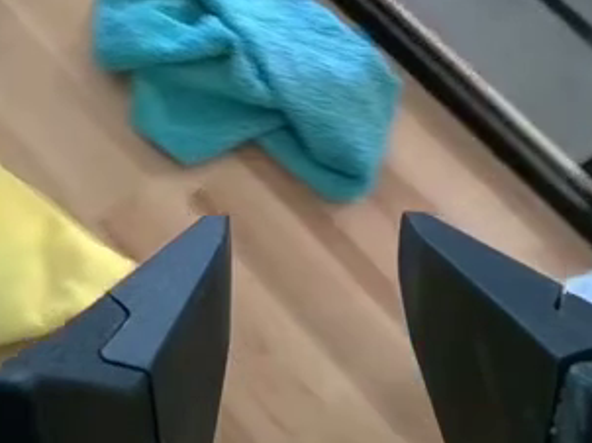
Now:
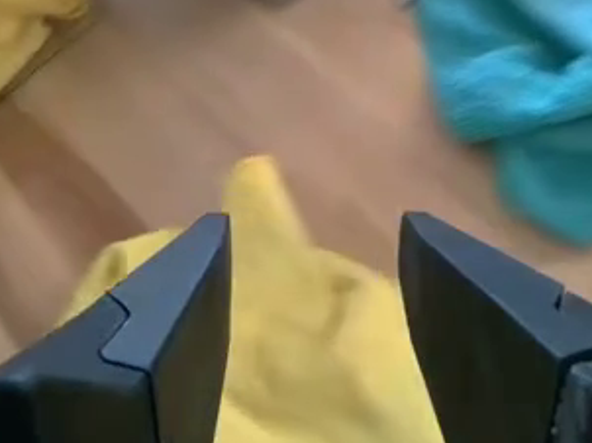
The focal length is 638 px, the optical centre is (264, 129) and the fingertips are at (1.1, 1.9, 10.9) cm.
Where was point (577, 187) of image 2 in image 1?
[189, 116]
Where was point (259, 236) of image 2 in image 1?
out of view
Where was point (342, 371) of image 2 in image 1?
out of view
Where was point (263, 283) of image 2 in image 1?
out of view
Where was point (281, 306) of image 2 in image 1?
out of view
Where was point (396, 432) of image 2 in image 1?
out of view
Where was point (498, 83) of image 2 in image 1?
[142, 24]
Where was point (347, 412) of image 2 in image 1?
out of view
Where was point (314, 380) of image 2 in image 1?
out of view
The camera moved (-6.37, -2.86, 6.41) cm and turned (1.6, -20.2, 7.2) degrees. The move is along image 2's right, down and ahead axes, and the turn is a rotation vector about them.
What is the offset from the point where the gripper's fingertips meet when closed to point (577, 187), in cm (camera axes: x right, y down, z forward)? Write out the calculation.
Match in image 1: (189, 116)
Lens distortion: small
Without the rotation = (189, 116) rotated by (-1.6, 20.2, -7.2) degrees = (417, 129)
Shift in x = 417 - 577 = -160 px
Pixels from centre = 417 - 264 = 153 px
Depth = (focal length · move right - pixels from centre · move ahead) / shift = (638 · (-6.37) - 153 · 6.41) / (-160) = (-4064.06 - 980.73) / (-160) = -5044.79 / (-160) = 31.5 cm
Right of the camera ≈ 15.6 cm
Down from the camera ≈ 2.8 cm
Offset = (right, down, depth) - fingertips = (15.6, 2.8, 31.5) - (1.1, 1.9, 10.9) = (14.5, 0.9, 20.6) cm
Would closing now pinch that exact spot? no
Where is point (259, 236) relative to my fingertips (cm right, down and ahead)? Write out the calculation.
Match in image 1: out of view, so can't triangulate
Depth ≈ 30.1 cm
Right of the camera = (x - centre x) · depth / focal length = (259 - 264) · 30.1 / 638 = -0.2 cm
Down from the camera = (y - centre y) · depth / focal length = (236 - 129) · 30.1 / 638 = 5.0 cm
Offset = (right, down, depth) - fingertips = (-0.2, 5.0, 30.1) - (1.1, 1.9, 10.9) = (-1.3, 3.1, 19.2) cm
Would closing now pinch that exact spot? no
